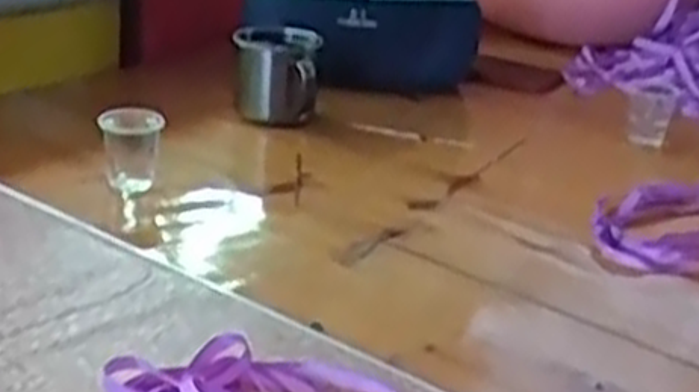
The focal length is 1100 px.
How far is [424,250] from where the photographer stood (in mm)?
815

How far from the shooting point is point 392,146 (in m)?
1.02

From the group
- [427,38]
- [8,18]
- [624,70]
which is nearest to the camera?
[8,18]

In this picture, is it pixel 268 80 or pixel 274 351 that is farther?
pixel 268 80

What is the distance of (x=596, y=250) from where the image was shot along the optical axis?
0.83 metres

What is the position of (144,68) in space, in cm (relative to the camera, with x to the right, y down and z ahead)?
(-22.9, -14.2, 121.9)

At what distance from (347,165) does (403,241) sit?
0.15 meters

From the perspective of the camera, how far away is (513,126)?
1.20 m

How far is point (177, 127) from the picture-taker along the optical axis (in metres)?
1.04

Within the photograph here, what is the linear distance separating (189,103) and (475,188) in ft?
1.03

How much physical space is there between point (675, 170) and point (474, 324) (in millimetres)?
467

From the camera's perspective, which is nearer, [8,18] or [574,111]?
[8,18]

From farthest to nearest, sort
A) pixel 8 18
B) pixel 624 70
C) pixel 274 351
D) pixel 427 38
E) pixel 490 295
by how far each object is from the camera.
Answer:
pixel 624 70 → pixel 427 38 → pixel 8 18 → pixel 490 295 → pixel 274 351

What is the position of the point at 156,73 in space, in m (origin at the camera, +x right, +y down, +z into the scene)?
(-0.211, -0.134, 1.196)

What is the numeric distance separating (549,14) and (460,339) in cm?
85.0

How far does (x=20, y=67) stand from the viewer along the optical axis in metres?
1.06

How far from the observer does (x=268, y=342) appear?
66.4cm

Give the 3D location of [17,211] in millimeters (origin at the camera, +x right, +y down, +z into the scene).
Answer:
(-246, 11, 812)

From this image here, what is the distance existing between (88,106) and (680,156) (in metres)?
0.59

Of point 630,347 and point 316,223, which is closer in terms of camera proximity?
point 630,347

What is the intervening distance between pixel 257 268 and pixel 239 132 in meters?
0.30

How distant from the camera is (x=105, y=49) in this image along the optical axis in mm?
1157

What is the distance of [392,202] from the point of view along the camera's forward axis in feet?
2.92
